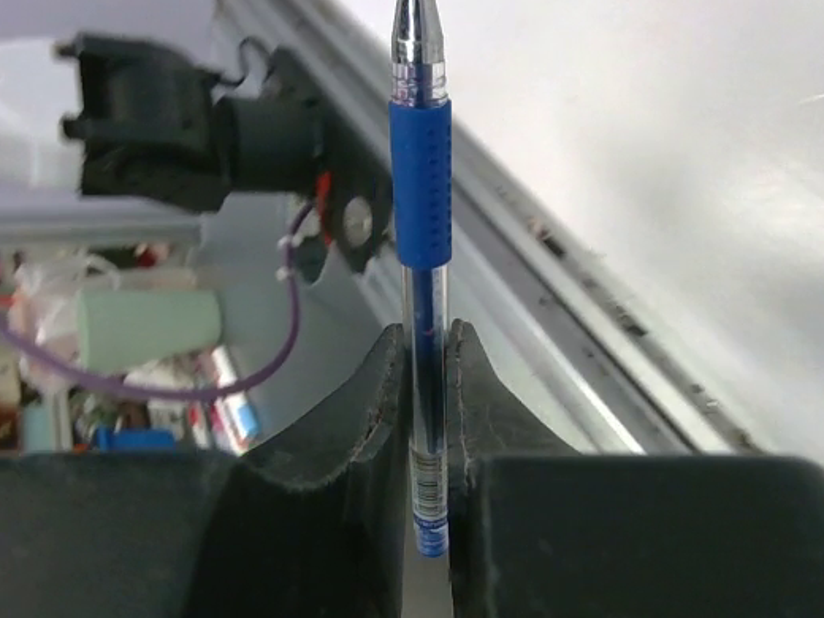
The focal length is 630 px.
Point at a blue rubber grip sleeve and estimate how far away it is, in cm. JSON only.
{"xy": [417, 130], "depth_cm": 9.8}
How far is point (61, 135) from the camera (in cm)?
30.0
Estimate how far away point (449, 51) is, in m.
0.305
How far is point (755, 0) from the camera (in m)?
0.178
